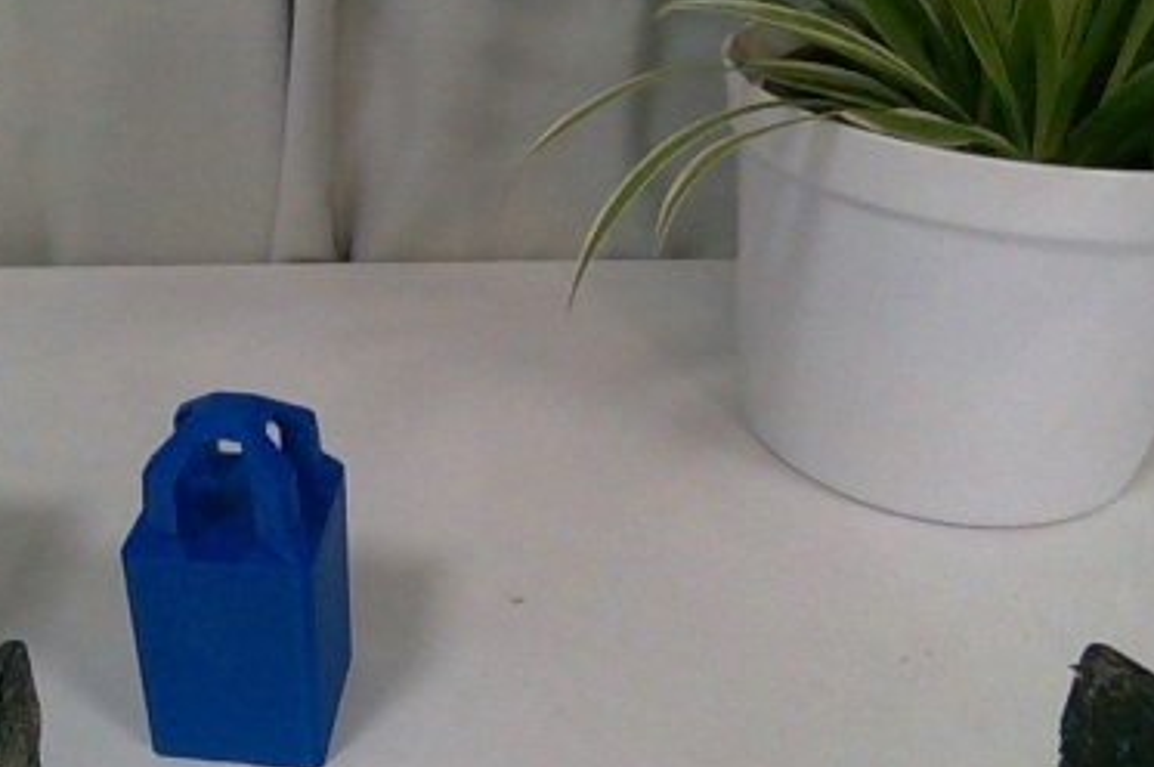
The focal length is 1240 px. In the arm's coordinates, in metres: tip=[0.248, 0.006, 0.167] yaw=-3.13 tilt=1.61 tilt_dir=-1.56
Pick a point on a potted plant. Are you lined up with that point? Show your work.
Potted plant: pixel (982, 301)
Where the gripper would land if it went straight down: below the picture
Offset right in the picture ≈ 0.152 m
Offset up in the picture ≈ 0.252 m
Picture right, in the arm's axes = (cos(yaw), sin(yaw)) = (cos(-3.13), sin(-3.13)) = (-1.000, -0.012)
Picture up, in the arm's axes = (-sin(yaw), cos(yaw)) = (0.012, -1.000)
Move = offset right × picture right + offset up × picture up = 0.152 × (-1.000, -0.012) + 0.252 × (0.012, -1.000) = (-0.149, -0.254) m
New position = tip + move = (0.248, 0.006) + (-0.149, -0.254) = (0.099, -0.248) m
Length of the move = √((-0.149)² + (-0.254)²) = 0.294 m
Lined up (within 0.02 m)? 0.294 ≥ 0.02, so no
